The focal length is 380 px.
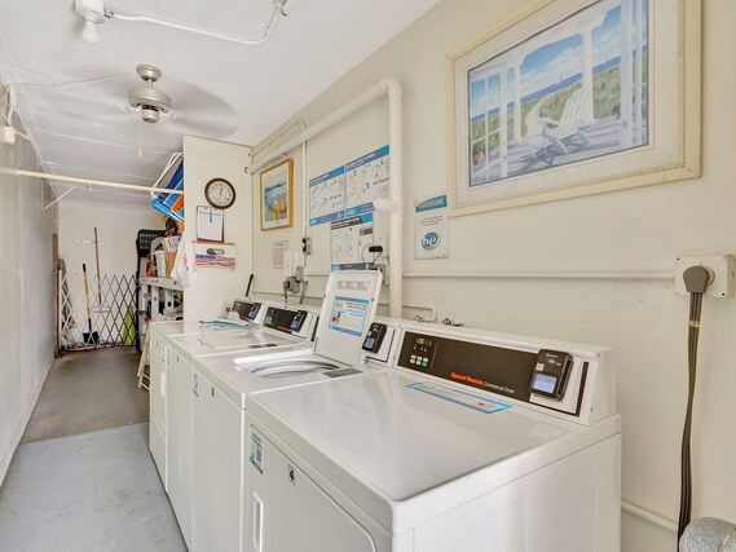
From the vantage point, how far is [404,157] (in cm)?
183

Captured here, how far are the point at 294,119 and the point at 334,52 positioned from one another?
0.82 m

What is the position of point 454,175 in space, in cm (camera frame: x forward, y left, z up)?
(158, -35, 41)

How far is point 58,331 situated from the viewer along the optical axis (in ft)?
18.1

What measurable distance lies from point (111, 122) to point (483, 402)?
330cm

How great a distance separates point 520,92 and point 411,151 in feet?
1.81

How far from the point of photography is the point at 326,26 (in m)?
1.82

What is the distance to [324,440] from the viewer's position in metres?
0.80

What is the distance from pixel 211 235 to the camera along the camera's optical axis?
321 cm

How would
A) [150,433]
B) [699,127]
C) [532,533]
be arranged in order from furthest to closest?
[150,433] → [699,127] → [532,533]

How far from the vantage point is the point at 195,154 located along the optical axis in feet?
10.4

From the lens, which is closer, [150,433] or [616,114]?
[616,114]

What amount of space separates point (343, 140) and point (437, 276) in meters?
1.10

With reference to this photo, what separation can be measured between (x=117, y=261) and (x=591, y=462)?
23.8 ft

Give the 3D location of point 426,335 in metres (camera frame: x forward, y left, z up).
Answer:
(1.34, -0.20, -0.21)

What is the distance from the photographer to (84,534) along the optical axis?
178 cm

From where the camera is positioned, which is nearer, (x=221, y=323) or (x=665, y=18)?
(x=665, y=18)

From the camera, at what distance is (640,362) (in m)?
1.08

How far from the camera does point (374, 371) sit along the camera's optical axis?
1387 mm

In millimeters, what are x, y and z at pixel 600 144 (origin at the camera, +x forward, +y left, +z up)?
(1155, -687, 391)

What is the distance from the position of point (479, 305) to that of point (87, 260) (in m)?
6.81

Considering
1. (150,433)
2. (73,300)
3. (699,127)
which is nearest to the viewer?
(699,127)
